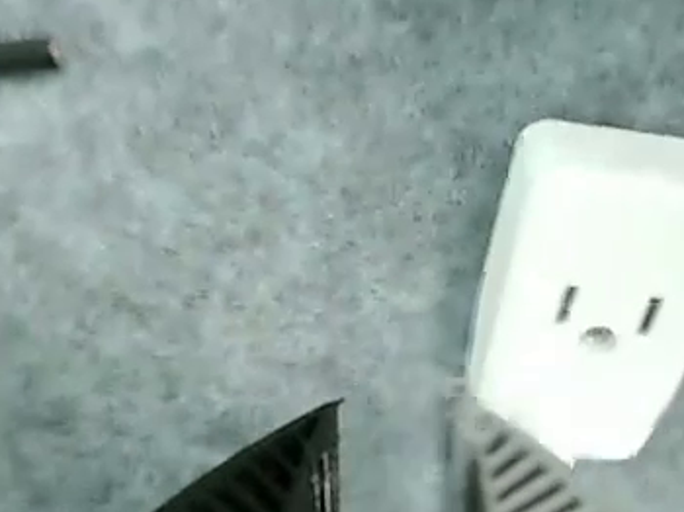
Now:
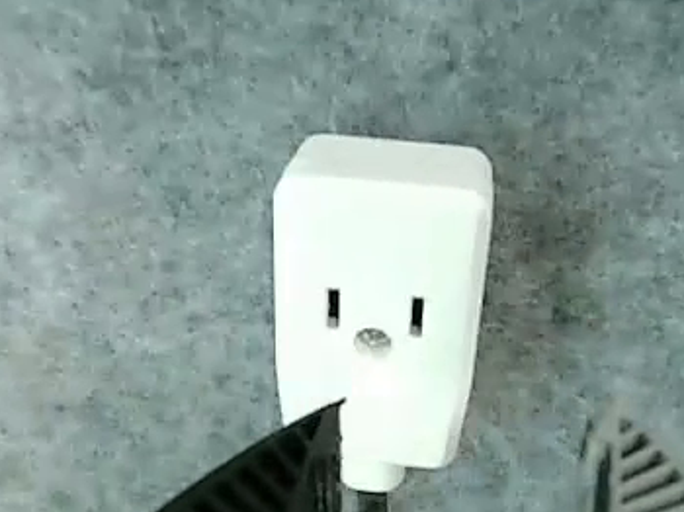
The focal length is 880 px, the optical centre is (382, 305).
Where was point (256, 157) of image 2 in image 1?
[561, 107]
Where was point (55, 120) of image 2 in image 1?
[345, 52]
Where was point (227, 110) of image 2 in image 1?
[540, 52]
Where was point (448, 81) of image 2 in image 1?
out of view
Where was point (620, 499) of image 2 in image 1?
on the gripper
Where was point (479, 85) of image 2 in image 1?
out of view
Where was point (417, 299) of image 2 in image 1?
moved
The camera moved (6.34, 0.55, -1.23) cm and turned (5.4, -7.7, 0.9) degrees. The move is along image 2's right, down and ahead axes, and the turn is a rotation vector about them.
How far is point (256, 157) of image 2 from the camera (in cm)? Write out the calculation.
Match in image 1: (561, 107)
Lens distortion: small
Without the rotation = (561, 107) rotated by (-5.4, 7.7, -0.9) degrees = (682, 183)
Parallax in x = 682 - 256 = 426 px
Pixels from centre = 682 - 382 = 300 px
Depth = (focal length * move right - pixels from centre * move ahead) / parallax = (880 * 6.34 - 300 * (-1.23)) / 426 = (5579.2 - (-369)) / 426 = 5948.2 / 426 = 14.0 cm
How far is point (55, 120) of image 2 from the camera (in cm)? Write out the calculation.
Match in image 1: (345, 52)
Lens distortion: small
Without the rotation = (345, 52) rotated by (-5.4, 7.7, -0.9) degrees = (460, 139)
Parallax in x = 460 - 55 = 405 px
Pixels from centre = 460 - 382 = 78 px
Depth = (focal length * move right - pixels from centre * move ahead) / parallax = (880 * 6.34 - 78 * (-1.23)) / 405 = (5579.2 - (-95.94)) / 405 = 5675.14 / 405 = 14.0 cm
